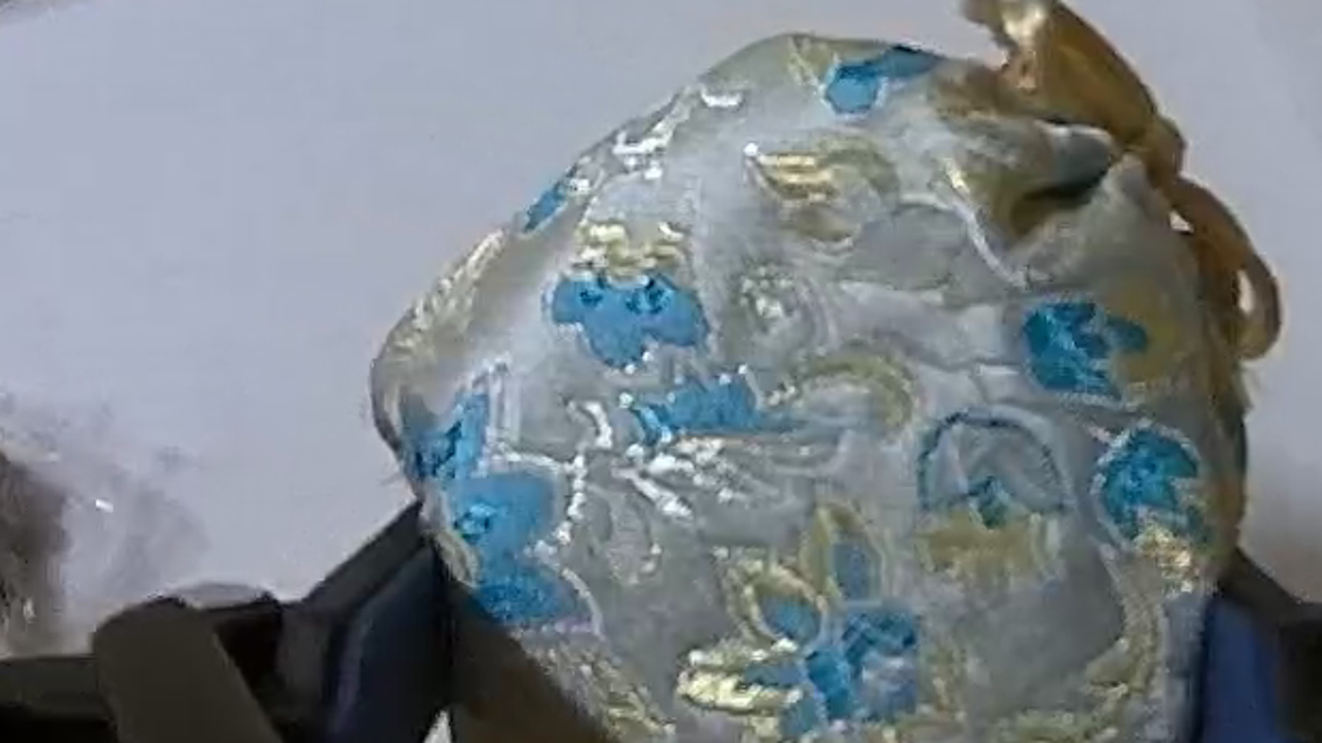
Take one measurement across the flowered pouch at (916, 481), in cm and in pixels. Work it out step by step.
Physical size ≈ 6.1 cm
Edges: (460, 586), (1242, 407)
Apparent size = √((1242 - 460)² + (586 - 407)²) = 802 px
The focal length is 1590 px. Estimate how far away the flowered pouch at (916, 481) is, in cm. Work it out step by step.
Depth = focal length × physical size / apparent size = 1590 × 6.1 / 802 = 12.1 cm
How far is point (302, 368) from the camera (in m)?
0.27
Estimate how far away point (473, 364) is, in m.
0.12
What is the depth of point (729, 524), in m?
0.11
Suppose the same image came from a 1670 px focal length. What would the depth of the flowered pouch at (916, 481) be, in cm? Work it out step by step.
Depth = focal length × physical size / apparent size = 1670 × 6.1 / 802 = 12.7 cm
